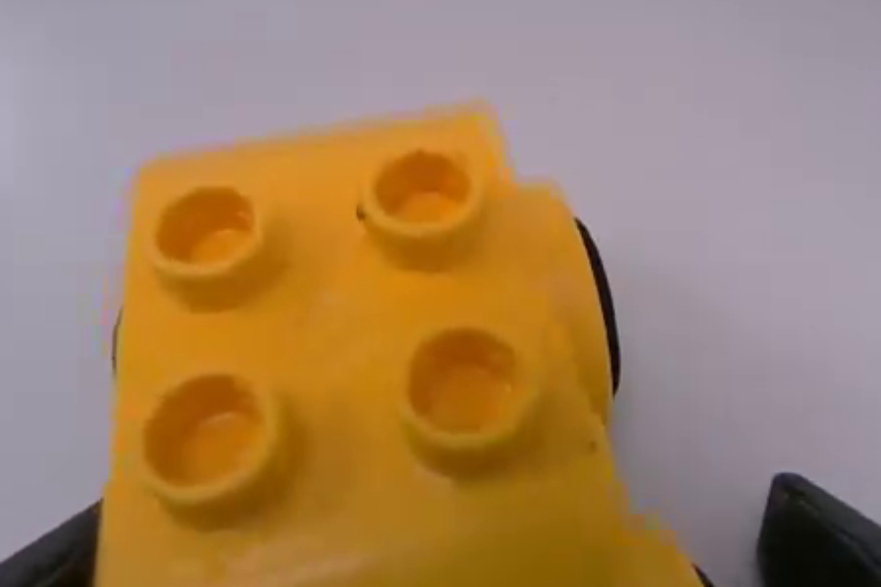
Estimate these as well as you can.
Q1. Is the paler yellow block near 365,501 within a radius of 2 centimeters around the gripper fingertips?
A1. No.

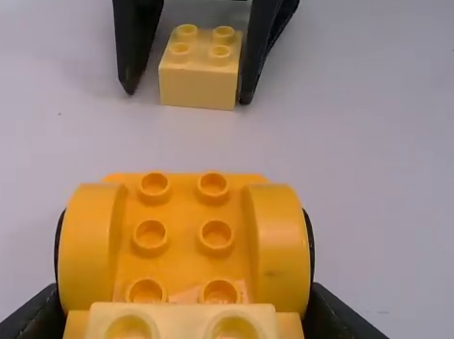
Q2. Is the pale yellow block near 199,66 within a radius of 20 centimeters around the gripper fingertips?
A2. Yes.

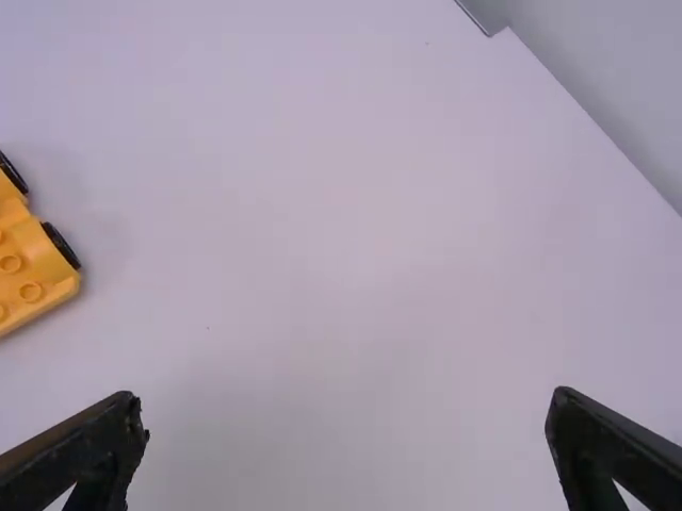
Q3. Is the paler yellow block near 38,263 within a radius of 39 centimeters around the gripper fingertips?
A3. Yes.

